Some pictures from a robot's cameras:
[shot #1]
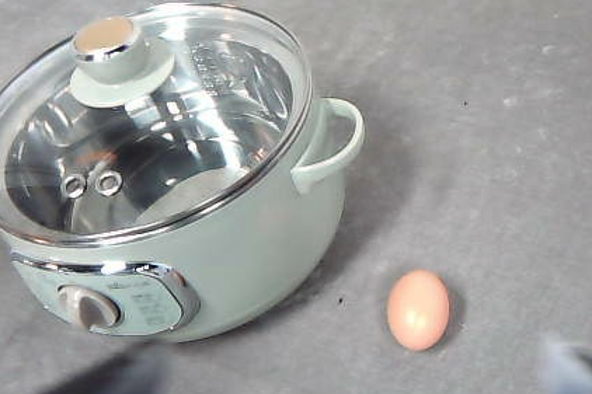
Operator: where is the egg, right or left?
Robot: Right.
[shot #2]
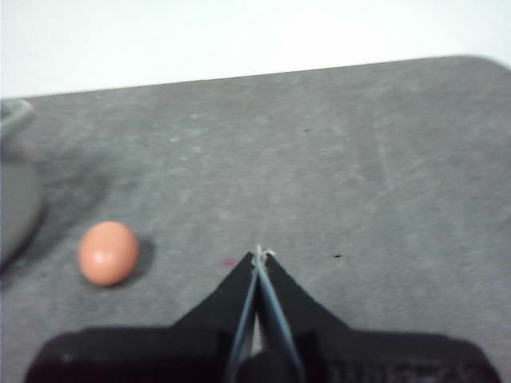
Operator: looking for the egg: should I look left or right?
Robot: Left.
